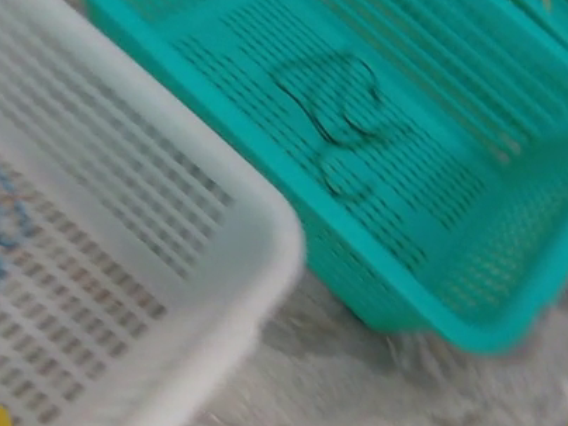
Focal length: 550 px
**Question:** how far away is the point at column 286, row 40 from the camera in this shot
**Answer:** I'd say 18.6 in.

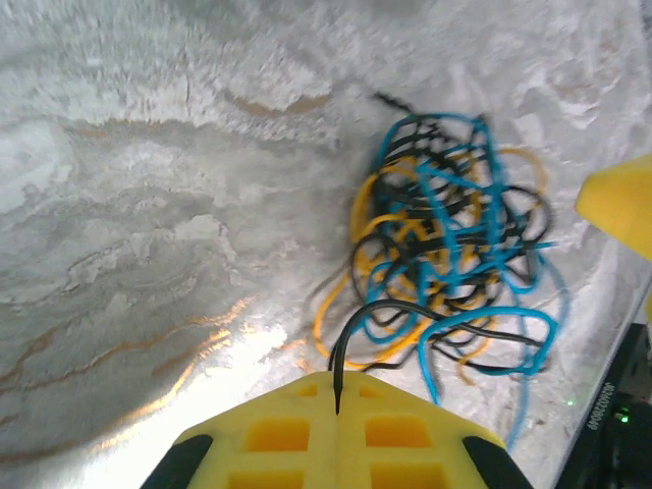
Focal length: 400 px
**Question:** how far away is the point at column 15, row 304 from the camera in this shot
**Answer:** I'd say 3.4 in.

